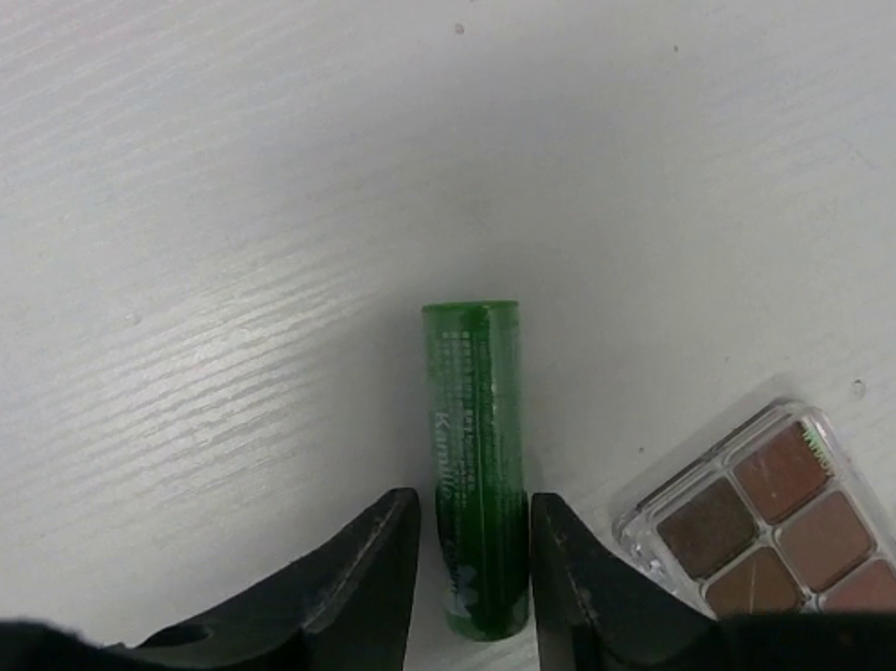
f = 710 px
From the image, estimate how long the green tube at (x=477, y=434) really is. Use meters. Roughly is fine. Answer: Roughly 0.07 m.
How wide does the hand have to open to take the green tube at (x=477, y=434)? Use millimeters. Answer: Around 17 mm across.
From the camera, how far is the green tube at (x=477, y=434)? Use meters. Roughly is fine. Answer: 0.13 m.
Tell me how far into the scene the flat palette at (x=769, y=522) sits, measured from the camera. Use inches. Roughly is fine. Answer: Close to 6 in.
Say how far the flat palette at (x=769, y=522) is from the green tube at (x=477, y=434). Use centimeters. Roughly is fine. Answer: Around 7 cm.
